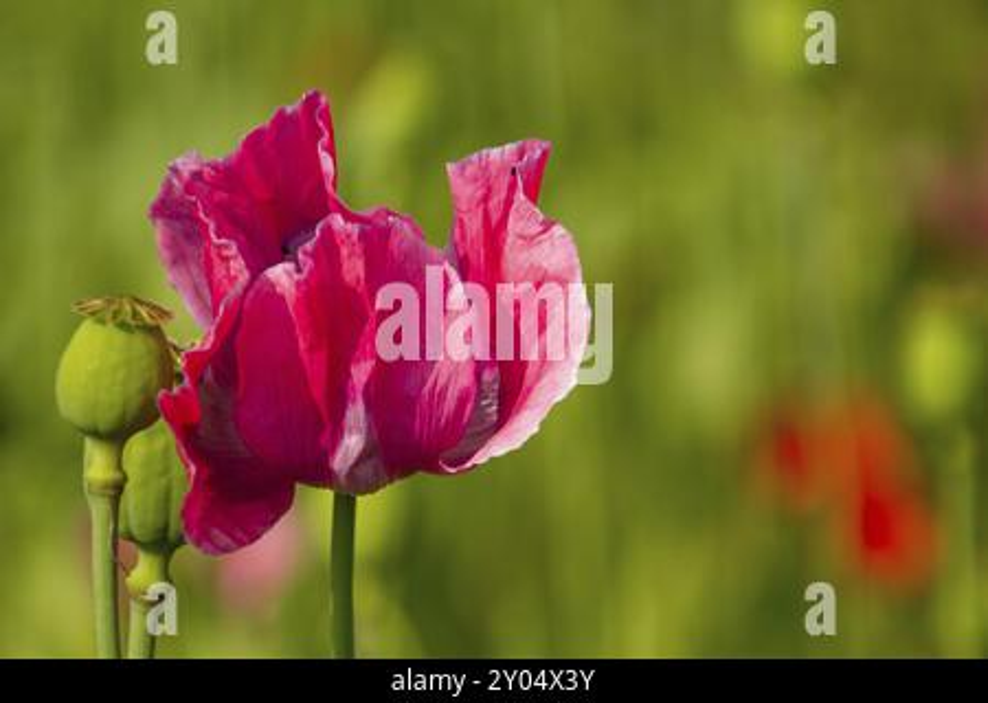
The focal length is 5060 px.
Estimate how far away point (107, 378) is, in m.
1.029
